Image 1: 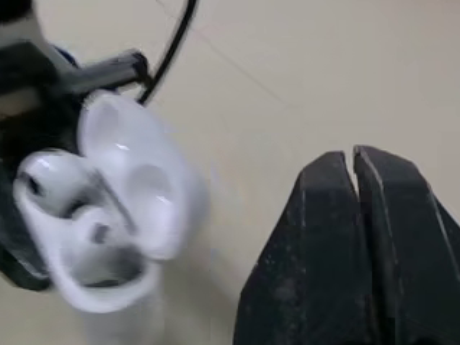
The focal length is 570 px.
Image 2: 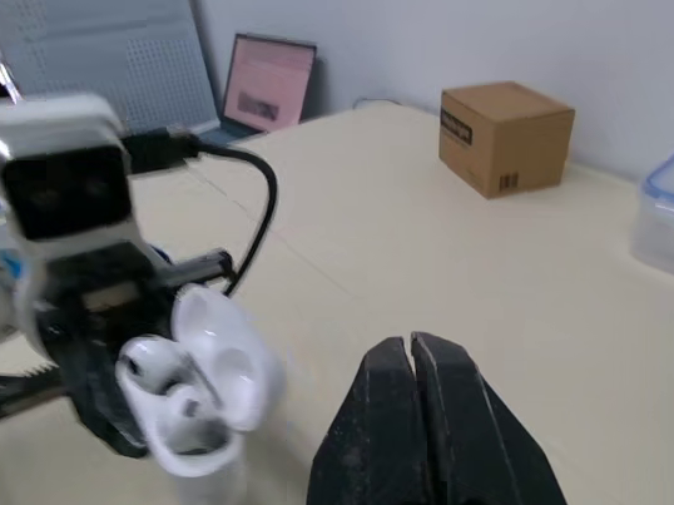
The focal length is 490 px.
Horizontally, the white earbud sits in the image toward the left.
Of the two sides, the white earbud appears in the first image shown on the left.
